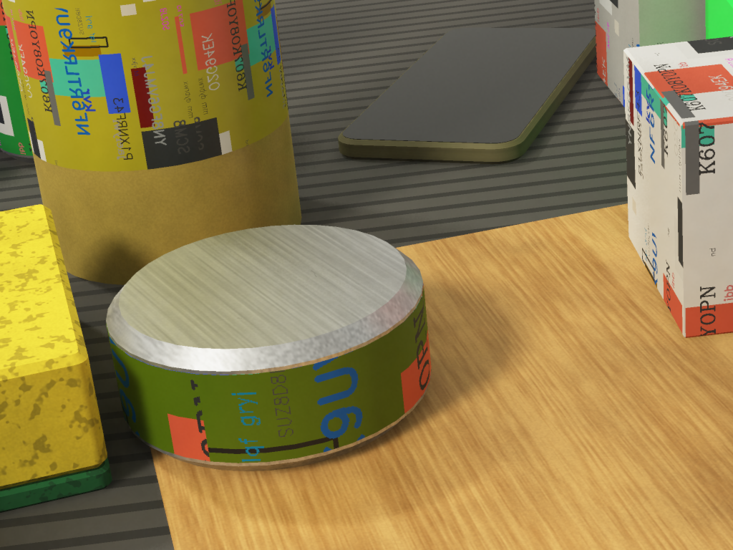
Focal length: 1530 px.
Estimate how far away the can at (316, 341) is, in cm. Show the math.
Actual size ~ 8.2 cm
Endpoints: (114, 367), (427, 328)
Size in the image = sqrt((427 - 114)**2 + (367 - 328)**2) = 315 px
Depth = focal length * actual size / size in the image = 1530 * 8.2 / 315 = 39.8 cm
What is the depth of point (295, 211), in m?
0.53
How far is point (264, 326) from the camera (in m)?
0.38
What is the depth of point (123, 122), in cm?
47.7
